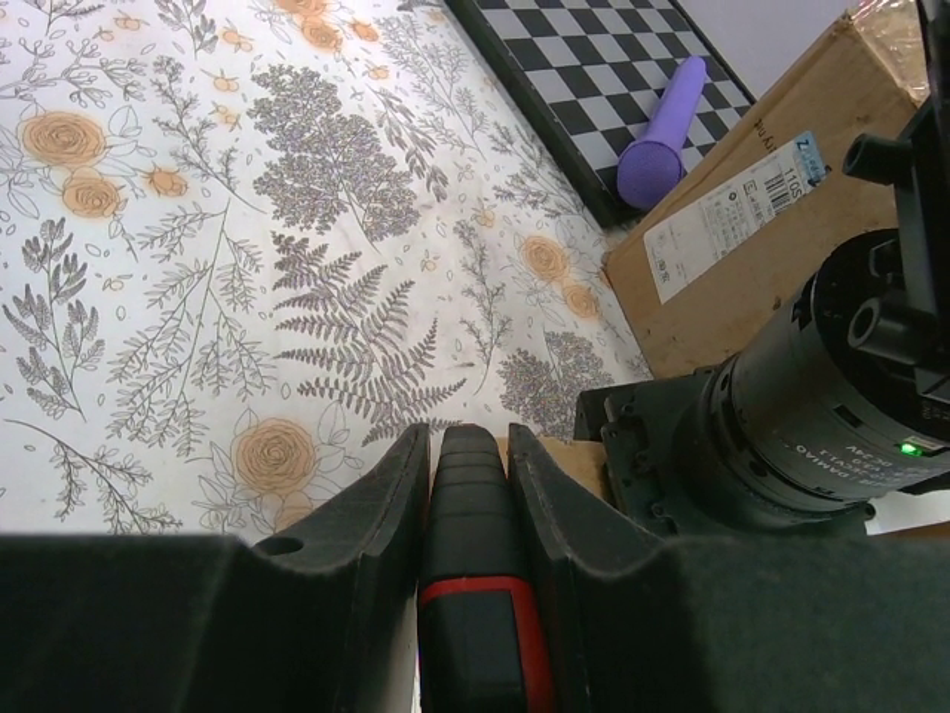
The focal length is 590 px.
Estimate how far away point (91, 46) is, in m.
0.354
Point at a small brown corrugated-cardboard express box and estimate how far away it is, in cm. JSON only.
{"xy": [842, 92], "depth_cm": 27.7}
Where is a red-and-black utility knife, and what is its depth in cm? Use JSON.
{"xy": [483, 654], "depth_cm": 7.7}
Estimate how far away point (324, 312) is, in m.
0.339
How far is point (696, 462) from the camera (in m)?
0.202
